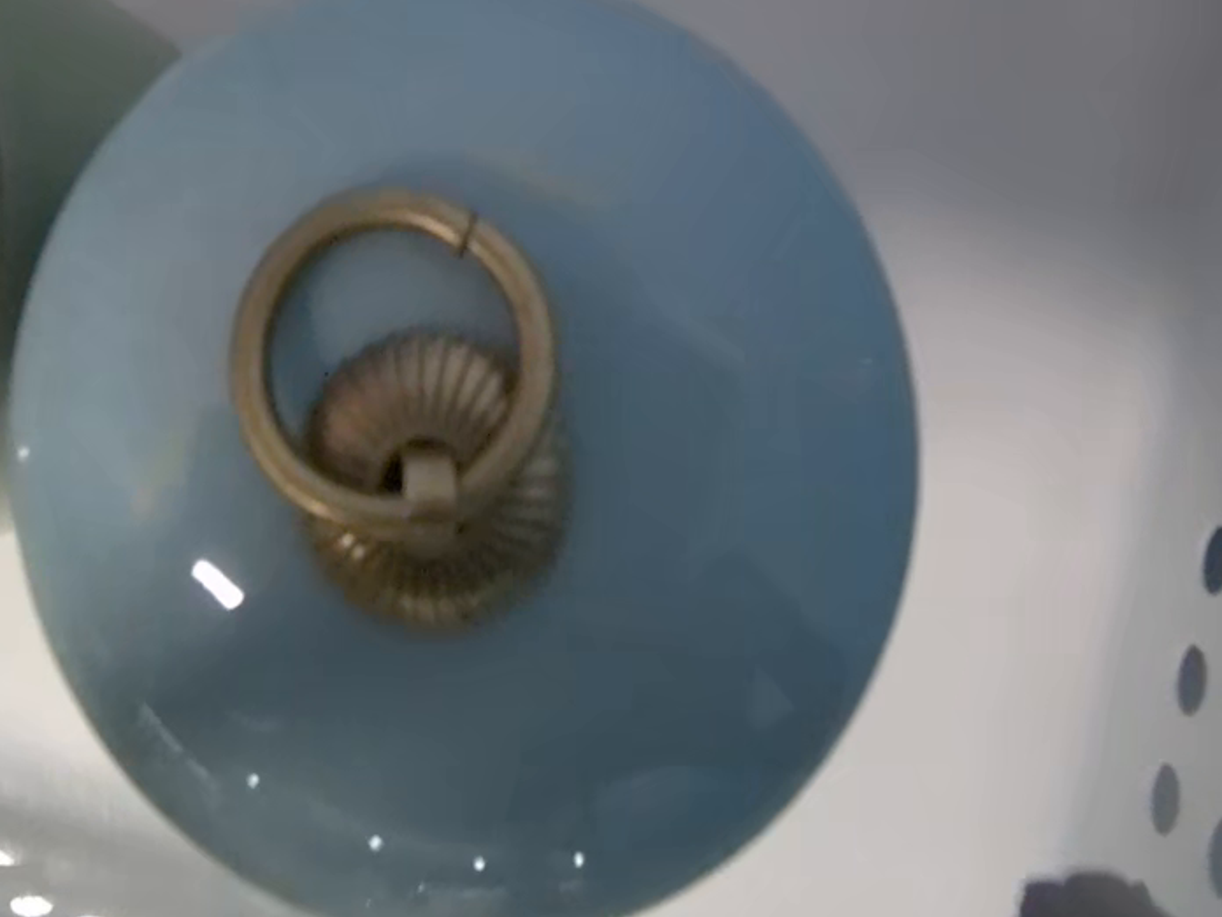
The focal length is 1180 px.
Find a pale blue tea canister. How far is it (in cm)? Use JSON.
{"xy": [469, 427], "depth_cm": 8.7}
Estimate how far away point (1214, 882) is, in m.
0.16
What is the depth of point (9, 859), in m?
0.20
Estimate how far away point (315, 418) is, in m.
0.09
